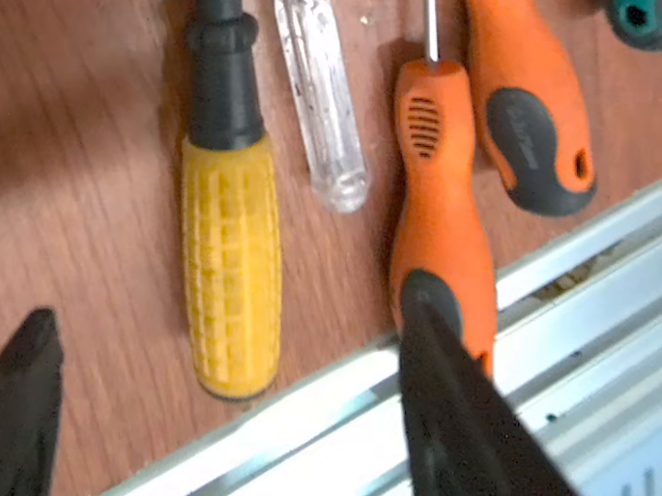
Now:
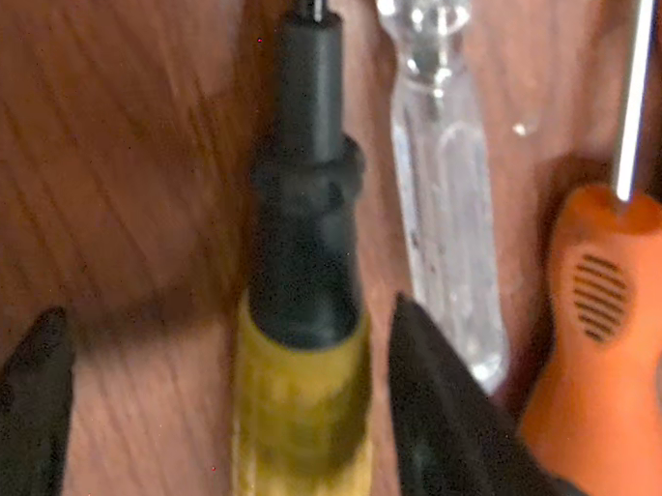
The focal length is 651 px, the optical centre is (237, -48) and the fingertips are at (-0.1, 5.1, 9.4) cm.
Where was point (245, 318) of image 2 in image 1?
[185, 144]
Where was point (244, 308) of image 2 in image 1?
[185, 139]
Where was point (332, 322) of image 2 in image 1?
[246, 130]
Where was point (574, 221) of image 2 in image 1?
[405, 80]
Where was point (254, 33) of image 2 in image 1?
out of view
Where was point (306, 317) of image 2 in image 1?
[227, 127]
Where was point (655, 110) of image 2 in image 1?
[449, 4]
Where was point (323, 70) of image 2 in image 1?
out of view
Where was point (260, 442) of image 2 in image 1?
[200, 217]
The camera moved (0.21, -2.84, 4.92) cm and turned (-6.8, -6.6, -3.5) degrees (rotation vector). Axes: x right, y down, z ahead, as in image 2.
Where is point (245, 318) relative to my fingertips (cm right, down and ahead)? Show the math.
Same point in image 1: (185, 144)
Lens distortion: small
Without the rotation = (185, 144) rotated by (6.8, 6.6, 3.5) degrees = (252, 61)
Shift in y = 61 − 318 = -257 px
Pixels from centre = 61 − (-48) = 109 px
Depth = (focal length × move down − pixels from centre × move ahead) / shift = (651 × (-2.84) − 109 × 4.92) / (-257) = (-1848.84 − 536.28) / (-257) = -2385.12 / (-257) = 9.3 cm
Right of the camera ≈ 0.1 cm
Down from the camera ≈ 4.9 cm
From the fingertips = (right, down, depth) − fingertips = (0.1, 4.9, 9.3) − (-0.1, 5.1, 9.4) = (0.2, -0.2, -0.1) cm
Is that point where the fingertips would close? yes
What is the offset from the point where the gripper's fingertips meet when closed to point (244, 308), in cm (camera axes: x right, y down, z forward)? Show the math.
Same point in image 1: (185, 139)
Lens distortion: small
Without the rotation = (185, 139) rotated by (6.8, 6.6, 3.5) degrees = (252, 56)
Shift in y = 56 − 308 = -252 px
Pixels from centre = 56 − (-48) = 104 px
Depth = (focal length × move down − pixels from centre × move ahead) / shift = (651 × (-2.84) − 104 × 4.92) / (-252) = (-1848.84 − 511.68) / (-252) = -2360.52 / (-252) = 9.4 cm
Right of the camera ≈ 0.1 cm
Down from the camera ≈ 4.8 cm
From the fingertips = (right, down, depth) − fingertips = (0.1, 4.8, 9.4) − (-0.1, 5.1, 9.4) = (0.2, -0.3, 0.0) cm
Is that point where the fingertips would close? yes
